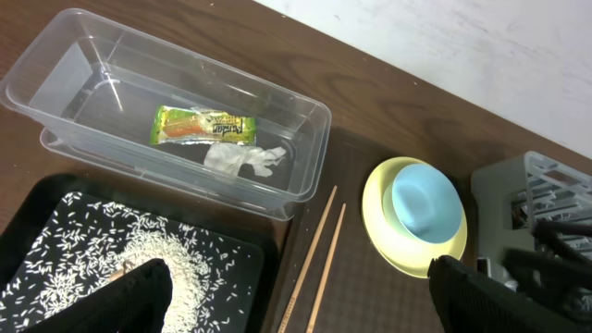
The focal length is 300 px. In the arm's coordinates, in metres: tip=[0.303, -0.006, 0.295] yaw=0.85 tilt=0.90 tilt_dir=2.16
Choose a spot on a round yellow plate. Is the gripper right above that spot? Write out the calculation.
Round yellow plate: at (410, 253)
Going straight down, the gripper lands at: (218, 287)
Error right in the image ≈ 0.275 m
Error up in the image ≈ 0.050 m
Image right, in the arm's axes = (cos(yaw), sin(yaw)) = (cos(0.85), sin(0.85)) = (0.660, 0.751)
Image up, in the arm's axes = (-sin(yaw), cos(yaw)) = (-0.751, 0.660)
Move = error right × image right + error up × image up = 0.275 × (0.660, 0.751) + 0.050 × (-0.751, 0.660) = (0.144, 0.240) m
Goal = tip + move = (0.303, -0.006) + (0.144, 0.240) = (0.447, 0.234) m
Distance to move = √(0.144² + 0.240²) = 0.280 m
Lined up (within 0.02 m)? 0.280 ≥ 0.02, so no
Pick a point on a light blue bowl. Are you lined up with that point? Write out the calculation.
Light blue bowl: at (426, 200)
Going straight down, the gripper lands at: (218, 287)
Error right in the image ≈ 0.314 m
Error up in the image ≈ 0.135 m
Image right, in the arm's axes = (cos(yaw), sin(yaw)) = (cos(0.85), sin(0.85)) = (0.660, 0.751)
Image up, in the arm's axes = (-sin(yaw), cos(yaw)) = (-0.751, 0.660)
Move = error right × image right + error up × image up = 0.314 × (0.660, 0.751) + 0.135 × (-0.751, 0.660) = (0.106, 0.325) m
Goal = tip + move = (0.303, -0.006) + (0.106, 0.325) = (0.409, 0.319) m
Distance to move = √(0.106² + 0.325²) = 0.342 m
Lined up (within 0.02 m)? 0.342 ≥ 0.02, so no
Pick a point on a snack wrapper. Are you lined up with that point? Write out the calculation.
Snack wrapper: at (196, 125)
Going straight down, the gripper lands at: (218, 287)
Error right in the image ≈ -0.051 m
Error up in the image ≈ 0.204 m
Image right, in the arm's axes = (cos(yaw), sin(yaw)) = (cos(0.85), sin(0.85)) = (0.660, 0.751)
Image up, in the arm's axes = (-sin(yaw), cos(yaw)) = (-0.751, 0.660)
Move = error right × image right + error up × image up = -0.051 × (0.660, 0.751) + 0.204 × (-0.751, 0.660) = (-0.187, 0.096) m
Goal = tip + move = (0.303, -0.006) + (-0.187, 0.096) = (0.116, 0.090) m
Distance to move = √((-0.187)² + 0.096²) = 0.210 m
Lined up (within 0.02 m)? 0.210 ≥ 0.02, so no
